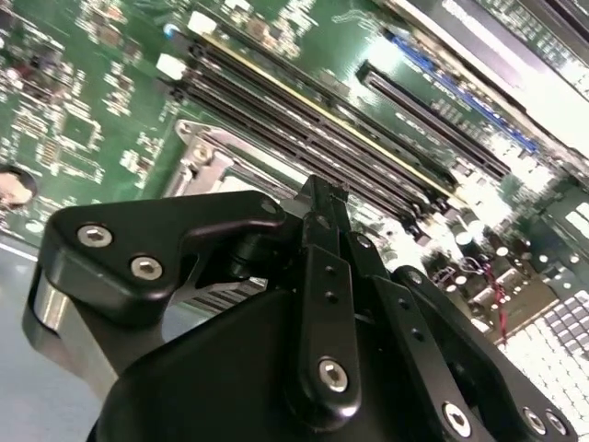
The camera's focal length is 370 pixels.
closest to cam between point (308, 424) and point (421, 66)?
Point (308, 424).

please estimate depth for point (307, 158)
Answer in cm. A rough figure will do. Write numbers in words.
Eighteen centimetres.

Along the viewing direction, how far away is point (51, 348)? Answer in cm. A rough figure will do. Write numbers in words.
Eight centimetres.

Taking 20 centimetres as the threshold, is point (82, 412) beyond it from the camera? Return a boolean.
True

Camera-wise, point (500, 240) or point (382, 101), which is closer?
Point (382, 101).

